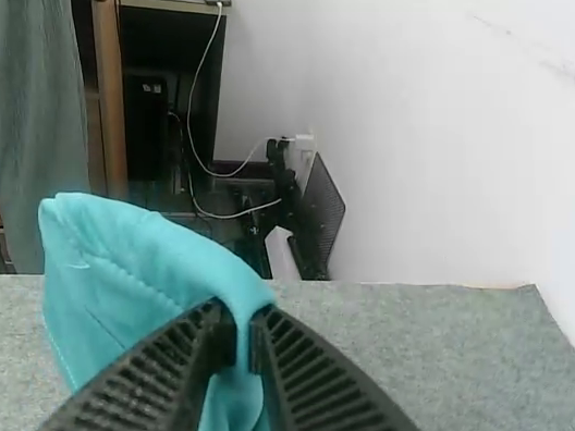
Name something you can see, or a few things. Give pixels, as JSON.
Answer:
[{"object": "teal shirt", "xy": [126, 278]}]

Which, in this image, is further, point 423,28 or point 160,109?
point 160,109

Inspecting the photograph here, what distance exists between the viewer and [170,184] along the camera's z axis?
5.848 ft

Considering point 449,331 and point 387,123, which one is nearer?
point 449,331

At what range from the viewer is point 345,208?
1.249 meters

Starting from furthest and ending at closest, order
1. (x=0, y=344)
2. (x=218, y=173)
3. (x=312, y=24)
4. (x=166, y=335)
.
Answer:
(x=218, y=173) → (x=312, y=24) → (x=0, y=344) → (x=166, y=335)

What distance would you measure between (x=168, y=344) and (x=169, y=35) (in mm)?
1537

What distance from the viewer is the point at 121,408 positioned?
0.087 metres

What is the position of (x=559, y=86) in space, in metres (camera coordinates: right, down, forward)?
(0.307, -0.146, 0.579)

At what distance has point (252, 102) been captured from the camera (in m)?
1.683

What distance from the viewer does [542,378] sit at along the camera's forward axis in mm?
515

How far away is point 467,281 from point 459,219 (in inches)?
3.74

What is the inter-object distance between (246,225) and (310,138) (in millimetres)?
362

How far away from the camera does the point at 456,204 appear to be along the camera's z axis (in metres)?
0.779

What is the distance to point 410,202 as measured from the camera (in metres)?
0.929

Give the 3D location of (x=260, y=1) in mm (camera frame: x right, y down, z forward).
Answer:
(-80, -636, 1487)

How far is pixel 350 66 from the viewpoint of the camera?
47.14 inches

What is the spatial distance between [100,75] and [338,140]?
0.593m
